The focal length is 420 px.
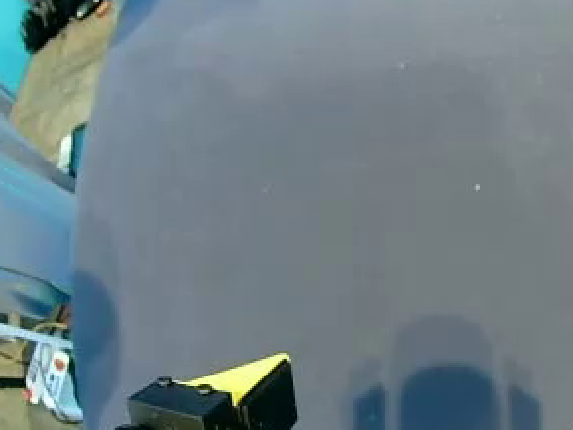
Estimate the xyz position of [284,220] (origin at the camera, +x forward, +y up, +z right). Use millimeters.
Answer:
(327, -5, -2)

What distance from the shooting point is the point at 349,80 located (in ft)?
1.139

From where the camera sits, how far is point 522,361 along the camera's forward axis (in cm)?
23.4

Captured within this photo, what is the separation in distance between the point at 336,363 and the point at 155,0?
0.496 meters

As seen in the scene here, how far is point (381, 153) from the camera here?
0.315 meters

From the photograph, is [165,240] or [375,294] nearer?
[375,294]

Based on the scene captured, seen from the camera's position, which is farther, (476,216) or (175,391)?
(476,216)

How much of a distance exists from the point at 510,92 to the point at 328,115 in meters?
0.154

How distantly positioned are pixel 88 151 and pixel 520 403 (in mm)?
483

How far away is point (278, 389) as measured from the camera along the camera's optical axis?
0.107 meters

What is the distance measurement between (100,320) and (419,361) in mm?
294

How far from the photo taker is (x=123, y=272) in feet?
1.220

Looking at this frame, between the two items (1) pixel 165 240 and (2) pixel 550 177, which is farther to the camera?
(1) pixel 165 240

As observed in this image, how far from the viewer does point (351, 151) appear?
32.4cm

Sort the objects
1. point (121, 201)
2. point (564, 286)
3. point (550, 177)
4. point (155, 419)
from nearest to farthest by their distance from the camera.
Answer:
1. point (155, 419)
2. point (564, 286)
3. point (550, 177)
4. point (121, 201)

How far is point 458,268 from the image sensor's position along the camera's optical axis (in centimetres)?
26.9

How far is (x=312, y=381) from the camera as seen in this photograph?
283 millimetres

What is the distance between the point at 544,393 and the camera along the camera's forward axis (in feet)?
0.727

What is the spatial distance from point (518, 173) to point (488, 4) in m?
0.182

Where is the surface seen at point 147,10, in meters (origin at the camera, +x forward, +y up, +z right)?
(0.498, 0.260, -0.209)

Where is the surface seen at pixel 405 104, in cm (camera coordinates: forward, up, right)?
(32.2, 9.1, 9.4)

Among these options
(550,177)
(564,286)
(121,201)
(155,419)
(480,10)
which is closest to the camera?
(155,419)

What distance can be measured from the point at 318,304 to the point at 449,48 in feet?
0.793
